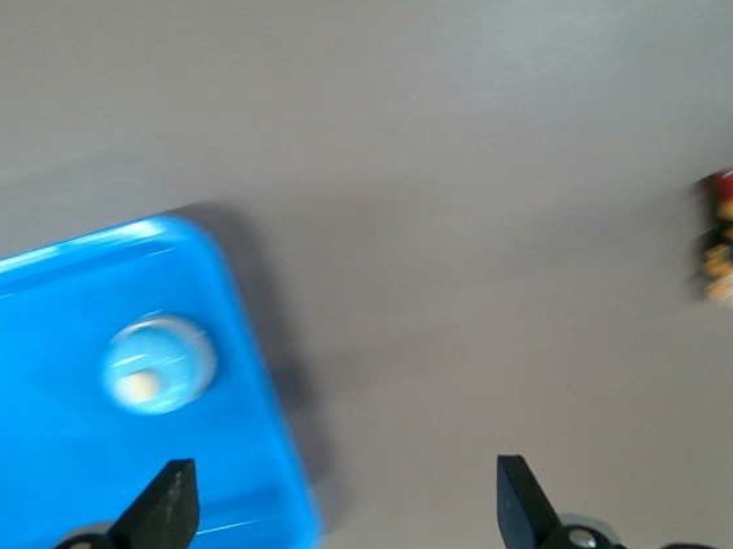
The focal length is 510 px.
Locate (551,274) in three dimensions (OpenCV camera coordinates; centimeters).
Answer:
(12.1, 0.0, 32.9)

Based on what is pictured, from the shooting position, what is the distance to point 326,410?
362 millimetres

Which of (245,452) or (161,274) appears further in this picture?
(245,452)

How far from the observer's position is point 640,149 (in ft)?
1.003

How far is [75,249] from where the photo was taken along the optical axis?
0.990ft

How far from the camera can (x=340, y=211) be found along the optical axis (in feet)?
1.064

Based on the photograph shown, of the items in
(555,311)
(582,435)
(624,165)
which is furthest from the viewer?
(582,435)

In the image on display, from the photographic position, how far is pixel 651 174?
0.309 meters

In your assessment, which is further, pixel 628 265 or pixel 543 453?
pixel 543 453

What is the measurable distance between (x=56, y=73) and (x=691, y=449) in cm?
49.2

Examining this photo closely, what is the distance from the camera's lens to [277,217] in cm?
32.7

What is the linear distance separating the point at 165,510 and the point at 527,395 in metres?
0.279

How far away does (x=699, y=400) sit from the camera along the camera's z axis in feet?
1.144

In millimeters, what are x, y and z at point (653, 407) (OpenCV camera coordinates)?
(203, 94, 351)

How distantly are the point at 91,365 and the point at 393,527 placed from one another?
25.1 centimetres

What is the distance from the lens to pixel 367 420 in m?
0.363

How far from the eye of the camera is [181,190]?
1.067ft

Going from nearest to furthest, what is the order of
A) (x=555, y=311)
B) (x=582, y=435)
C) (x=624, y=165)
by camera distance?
1. (x=624, y=165)
2. (x=555, y=311)
3. (x=582, y=435)

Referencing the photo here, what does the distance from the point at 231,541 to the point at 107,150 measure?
0.292 m

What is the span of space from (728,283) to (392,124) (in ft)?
0.740

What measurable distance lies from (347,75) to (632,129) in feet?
0.572

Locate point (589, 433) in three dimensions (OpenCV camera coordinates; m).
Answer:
(0.160, 0.115, 0.359)

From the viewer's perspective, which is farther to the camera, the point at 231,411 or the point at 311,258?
the point at 231,411
